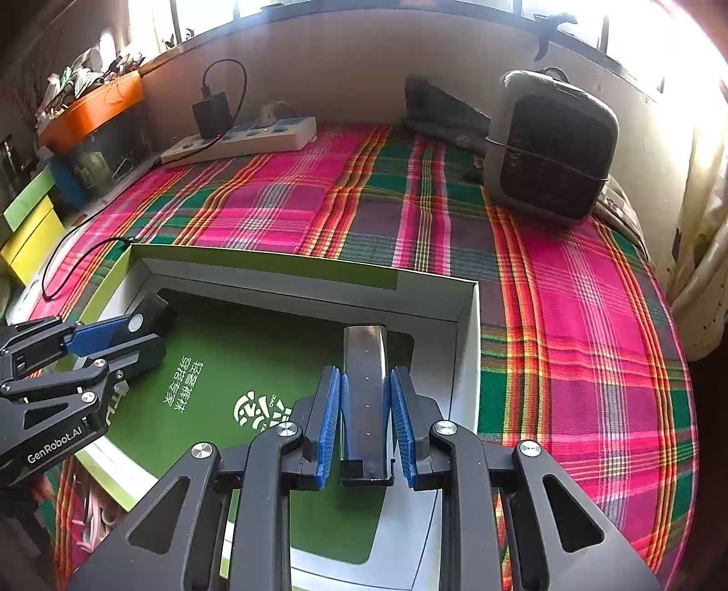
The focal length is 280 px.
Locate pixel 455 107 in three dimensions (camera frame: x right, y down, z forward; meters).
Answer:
(0.117, -0.248, 0.274)

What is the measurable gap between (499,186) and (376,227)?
117 mm

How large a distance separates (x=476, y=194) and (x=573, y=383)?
18.9 cm

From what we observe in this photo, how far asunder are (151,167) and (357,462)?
0.556 m

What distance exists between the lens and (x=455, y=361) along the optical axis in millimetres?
134

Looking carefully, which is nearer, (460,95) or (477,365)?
(477,365)

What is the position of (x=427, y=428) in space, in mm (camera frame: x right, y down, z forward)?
(19, 36, 75)

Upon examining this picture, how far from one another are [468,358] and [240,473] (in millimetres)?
97

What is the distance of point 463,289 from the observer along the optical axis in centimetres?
12.5

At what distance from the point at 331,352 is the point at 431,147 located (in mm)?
290

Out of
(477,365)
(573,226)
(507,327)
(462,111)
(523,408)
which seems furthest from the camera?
(462,111)

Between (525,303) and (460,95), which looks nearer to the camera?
(525,303)

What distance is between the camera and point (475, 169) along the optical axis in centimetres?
26.5

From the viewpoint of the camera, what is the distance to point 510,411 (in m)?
0.121

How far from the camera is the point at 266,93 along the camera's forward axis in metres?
0.329

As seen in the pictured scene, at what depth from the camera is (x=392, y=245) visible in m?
0.192

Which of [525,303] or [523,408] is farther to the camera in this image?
[525,303]

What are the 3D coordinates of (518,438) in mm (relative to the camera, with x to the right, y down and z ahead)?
(77, 67, 112)

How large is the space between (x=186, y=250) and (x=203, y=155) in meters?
0.272

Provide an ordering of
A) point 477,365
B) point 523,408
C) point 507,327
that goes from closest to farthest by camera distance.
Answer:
1. point 477,365
2. point 523,408
3. point 507,327

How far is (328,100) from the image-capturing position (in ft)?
1.091

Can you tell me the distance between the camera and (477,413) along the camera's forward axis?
0.087 metres

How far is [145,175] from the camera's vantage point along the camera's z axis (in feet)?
1.103
